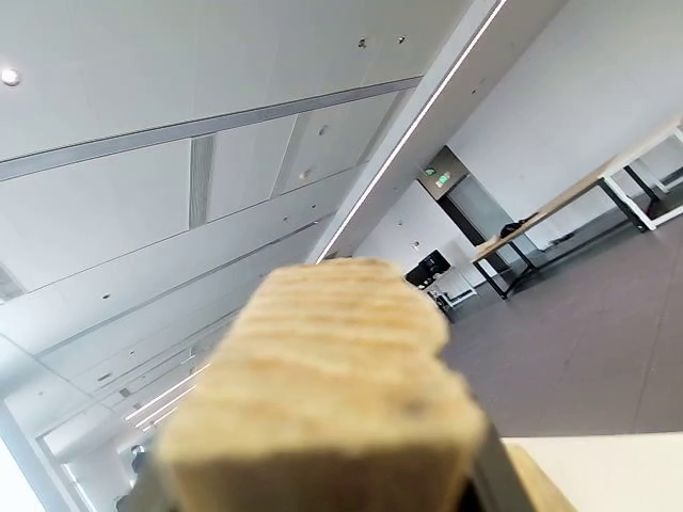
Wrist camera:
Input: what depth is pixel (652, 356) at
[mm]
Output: I'd estimate 1566 mm.
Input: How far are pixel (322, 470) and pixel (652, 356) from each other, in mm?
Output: roughly 2178 mm
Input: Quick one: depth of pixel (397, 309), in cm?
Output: About 8.6 cm.
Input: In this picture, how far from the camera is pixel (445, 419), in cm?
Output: About 6.2 cm.
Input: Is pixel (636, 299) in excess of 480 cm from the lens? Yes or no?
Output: No
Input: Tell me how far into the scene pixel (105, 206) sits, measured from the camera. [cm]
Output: Estimated at 241.1 cm.
